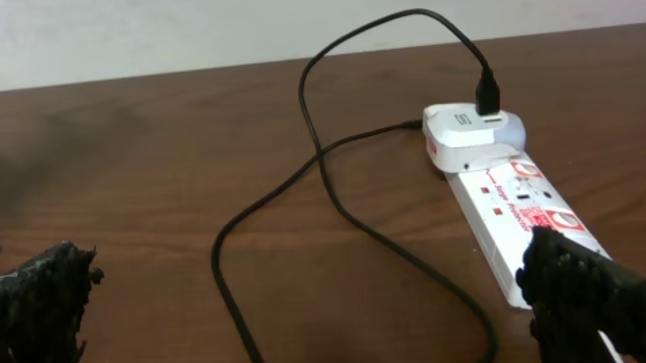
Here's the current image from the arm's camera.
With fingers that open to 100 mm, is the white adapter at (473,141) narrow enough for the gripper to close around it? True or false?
true
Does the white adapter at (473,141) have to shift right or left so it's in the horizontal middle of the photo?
left
